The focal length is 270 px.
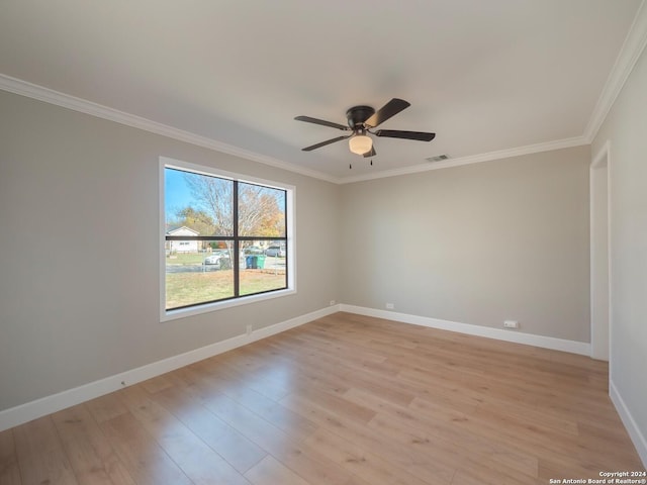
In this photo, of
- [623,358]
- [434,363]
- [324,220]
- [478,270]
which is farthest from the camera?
[324,220]

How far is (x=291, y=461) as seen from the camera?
179cm

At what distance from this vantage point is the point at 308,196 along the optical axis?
4902 millimetres

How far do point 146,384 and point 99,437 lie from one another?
0.75 m

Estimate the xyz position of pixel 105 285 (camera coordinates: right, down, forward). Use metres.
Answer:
(-2.09, 0.41, 2.62)

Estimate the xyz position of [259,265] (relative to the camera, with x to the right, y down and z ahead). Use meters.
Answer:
(-1.00, 0.35, 4.24)

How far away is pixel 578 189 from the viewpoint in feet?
11.2

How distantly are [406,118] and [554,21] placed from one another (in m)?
1.32

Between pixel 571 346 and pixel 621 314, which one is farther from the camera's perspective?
pixel 571 346

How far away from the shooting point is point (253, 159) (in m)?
3.95

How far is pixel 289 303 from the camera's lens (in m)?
4.51

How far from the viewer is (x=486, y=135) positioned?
10.8 ft

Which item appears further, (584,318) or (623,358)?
(584,318)

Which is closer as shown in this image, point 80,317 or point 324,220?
point 80,317

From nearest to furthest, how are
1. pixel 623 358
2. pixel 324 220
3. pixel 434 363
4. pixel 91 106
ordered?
pixel 623 358
pixel 91 106
pixel 434 363
pixel 324 220

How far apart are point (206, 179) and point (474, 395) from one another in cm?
383

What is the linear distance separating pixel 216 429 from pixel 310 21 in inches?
113

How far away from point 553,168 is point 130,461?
5.20 metres

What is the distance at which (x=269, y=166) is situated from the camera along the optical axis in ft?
13.8

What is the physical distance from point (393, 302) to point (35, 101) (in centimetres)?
504

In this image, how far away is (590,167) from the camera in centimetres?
324

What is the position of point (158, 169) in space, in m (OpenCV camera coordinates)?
(-1.81, -0.80, 2.99)

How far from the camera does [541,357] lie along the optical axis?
3.33 metres
